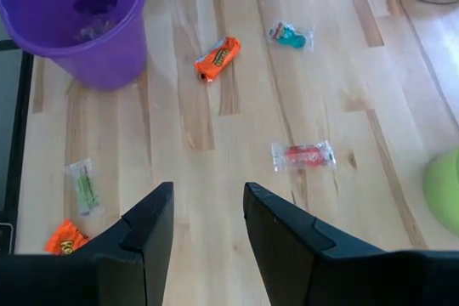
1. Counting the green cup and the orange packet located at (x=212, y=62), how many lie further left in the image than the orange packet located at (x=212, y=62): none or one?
None
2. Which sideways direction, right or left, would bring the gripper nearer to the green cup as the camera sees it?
Right
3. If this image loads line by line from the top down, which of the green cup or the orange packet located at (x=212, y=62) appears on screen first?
The orange packet
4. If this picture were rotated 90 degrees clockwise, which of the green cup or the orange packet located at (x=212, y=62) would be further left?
The green cup
